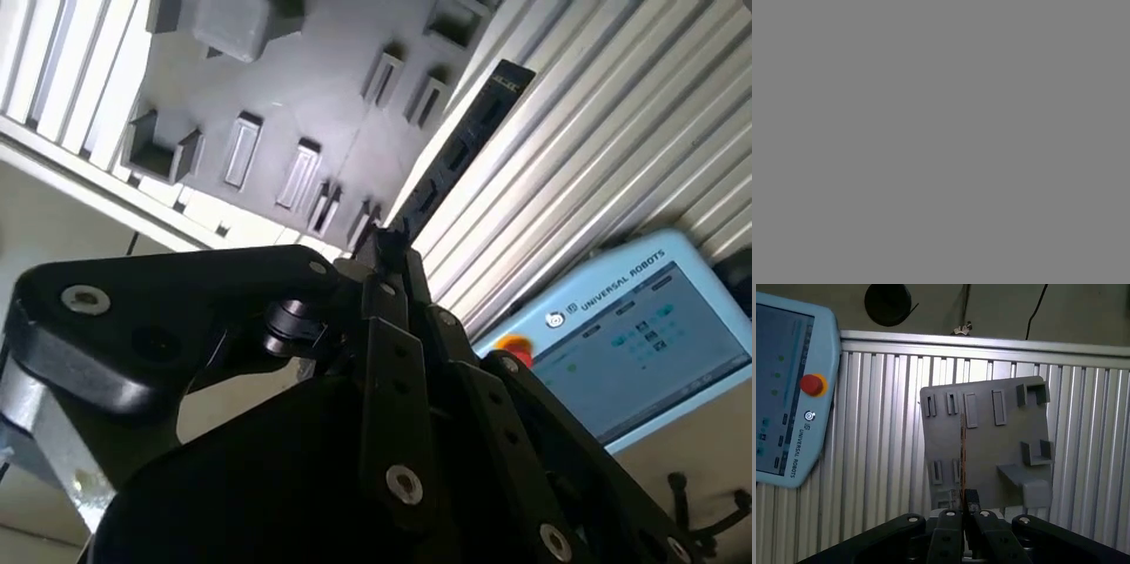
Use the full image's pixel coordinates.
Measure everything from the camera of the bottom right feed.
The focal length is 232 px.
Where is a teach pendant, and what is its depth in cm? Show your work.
Pixel: (785, 389)
Edges: (798, 301), (798, 486)
Apparent span = 486 - 301 = 185 px
Physical span: about 29.1 cm
Distance = focal length * physical span / apparent span = 232 * 29.1 / 185 = 36.5 cm
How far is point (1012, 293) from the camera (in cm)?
117.1
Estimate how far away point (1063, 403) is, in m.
0.39
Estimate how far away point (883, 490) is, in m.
0.40
